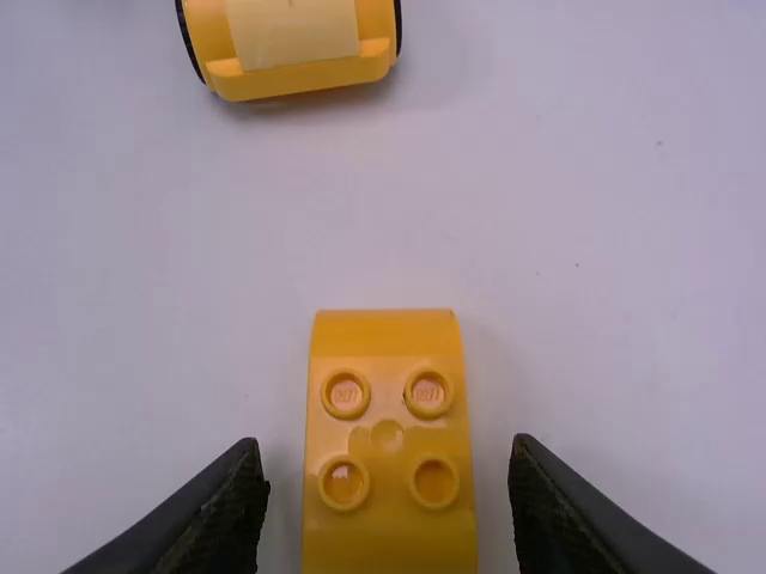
[INFO] Vertical direction from the tool axis to the curved yellow block @ (389, 435) in wrist view: Up.
